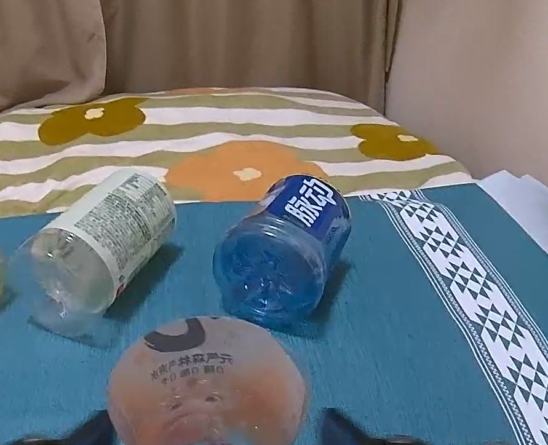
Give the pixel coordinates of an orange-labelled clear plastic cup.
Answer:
(209,428)

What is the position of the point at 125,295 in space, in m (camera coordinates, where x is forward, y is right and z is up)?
(0.276, -0.094, -0.045)

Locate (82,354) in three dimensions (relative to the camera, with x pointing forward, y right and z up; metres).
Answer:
(0.234, -0.108, -0.072)

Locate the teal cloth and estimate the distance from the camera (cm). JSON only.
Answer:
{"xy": [381, 330], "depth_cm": 27.5}

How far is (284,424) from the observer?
115 mm

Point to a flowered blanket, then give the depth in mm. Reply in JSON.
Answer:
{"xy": [166, 139], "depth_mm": 932}

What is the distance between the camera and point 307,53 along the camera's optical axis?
1358mm

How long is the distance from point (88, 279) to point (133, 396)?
0.480ft

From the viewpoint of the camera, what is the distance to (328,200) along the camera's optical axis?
0.283m

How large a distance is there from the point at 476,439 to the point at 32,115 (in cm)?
117.6

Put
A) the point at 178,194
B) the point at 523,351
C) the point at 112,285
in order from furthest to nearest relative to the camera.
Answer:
1. the point at 178,194
2. the point at 523,351
3. the point at 112,285

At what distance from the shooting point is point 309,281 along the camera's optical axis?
0.805ft

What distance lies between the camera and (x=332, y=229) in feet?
0.890

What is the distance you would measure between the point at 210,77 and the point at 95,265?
1.214m

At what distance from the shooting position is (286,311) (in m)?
0.256

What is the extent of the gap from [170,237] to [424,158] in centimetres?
68.5

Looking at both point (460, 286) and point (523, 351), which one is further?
point (460, 286)

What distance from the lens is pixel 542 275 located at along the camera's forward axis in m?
0.337

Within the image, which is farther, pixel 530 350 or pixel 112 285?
pixel 530 350

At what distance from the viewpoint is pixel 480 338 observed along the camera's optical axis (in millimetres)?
274
